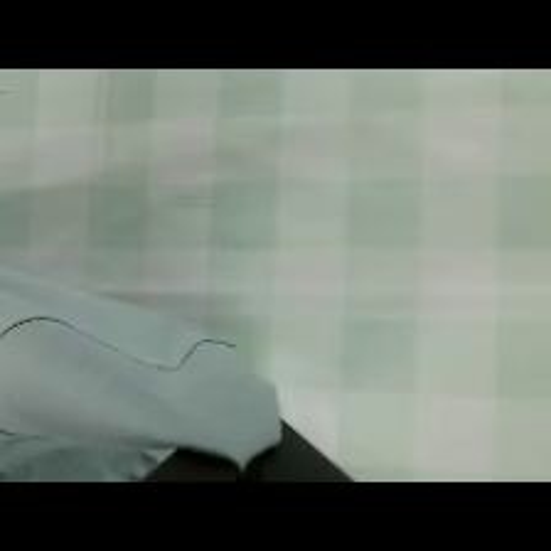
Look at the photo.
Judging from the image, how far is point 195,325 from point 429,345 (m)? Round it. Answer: Approximately 0.13m
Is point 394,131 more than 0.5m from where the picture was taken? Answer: No
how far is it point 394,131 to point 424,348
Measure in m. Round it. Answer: Approximately 0.12m
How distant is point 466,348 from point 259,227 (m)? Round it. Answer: Approximately 0.13m
